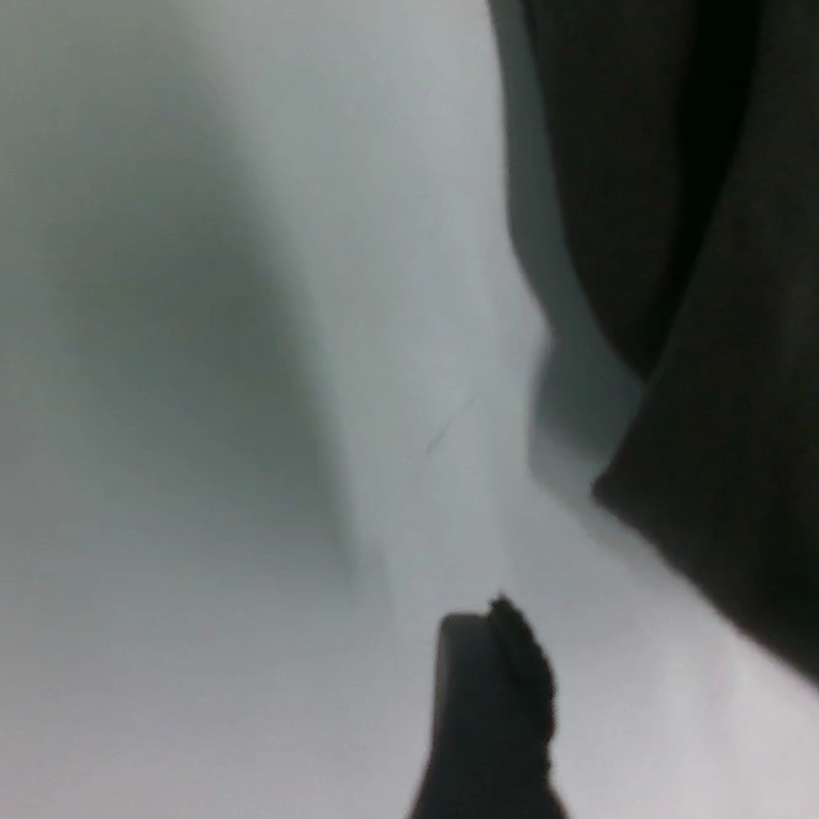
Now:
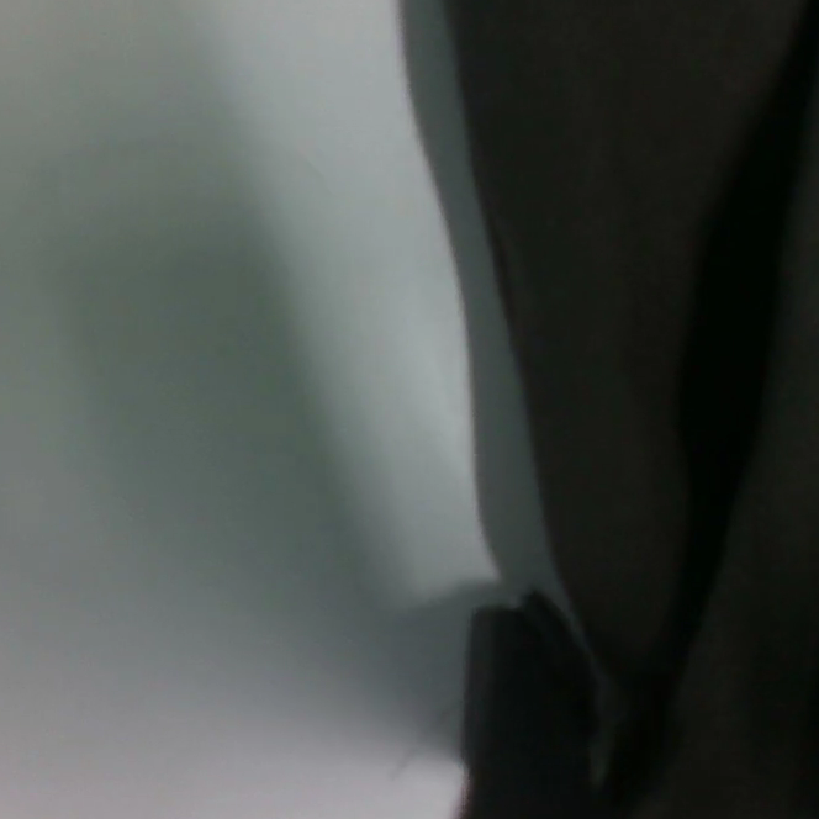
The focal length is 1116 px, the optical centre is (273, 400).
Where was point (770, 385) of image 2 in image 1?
[744, 124]
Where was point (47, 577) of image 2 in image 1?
[135, 294]
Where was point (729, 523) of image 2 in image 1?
[709, 242]
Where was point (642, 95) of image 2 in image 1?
out of view
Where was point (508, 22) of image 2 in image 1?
out of view
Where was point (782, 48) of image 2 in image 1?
out of view
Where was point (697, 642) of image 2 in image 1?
[681, 340]
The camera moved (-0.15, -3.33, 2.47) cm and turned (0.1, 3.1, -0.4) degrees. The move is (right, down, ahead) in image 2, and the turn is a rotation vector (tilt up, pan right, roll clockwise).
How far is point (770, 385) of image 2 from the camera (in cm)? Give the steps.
Same point in image 1: (744, 124)
Lens distortion: small
With the camera's turn undone = (744, 124) rotated by (-0.1, -3.1, 0.4) degrees = (676, 135)
Parallax in y = 135 − 385 = -250 px
Pixels from centre = 135 − 400 = -265 px
Depth = (focal length × move down − pixels from centre × move ahead) ÷ parallax = (1116 × (-3.33) − (-265) × 2.47) ÷ (-250) = (-3716.28 − (-654.55)) ÷ (-250) = -3061.73 ÷ (-250) = 12.2 cm
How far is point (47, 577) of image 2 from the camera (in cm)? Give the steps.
Same point in image 1: (135, 294)
Lens distortion: small
With the camera's turn undone = (135, 294) rotated by (-0.1, -3.1, 0.4) degrees = (74, 294)
Parallax in y = 294 − 577 = -283 px
Pixels from centre = 294 − 400 = -106 px
Depth = (focal length × move down − pixels from centre × move ahead) ÷ parallax = (1116 × (-3.33) − (-106) × 2.47) ÷ (-283) = (-3716.28 − (-261.82)) ÷ (-283) = -3454.46 ÷ (-283) = 12.2 cm
